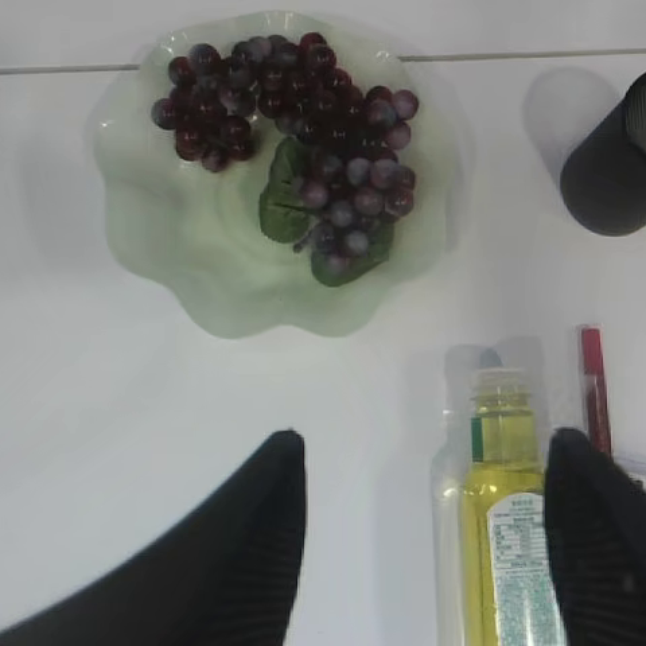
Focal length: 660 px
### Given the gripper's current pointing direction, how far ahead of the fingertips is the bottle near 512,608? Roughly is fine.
190 mm

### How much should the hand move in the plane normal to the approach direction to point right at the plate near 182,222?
Left by 160 mm, down by 37 mm

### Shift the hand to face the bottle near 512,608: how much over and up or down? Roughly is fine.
Right by 51 mm, down by 226 mm

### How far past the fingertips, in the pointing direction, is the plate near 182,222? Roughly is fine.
330 mm

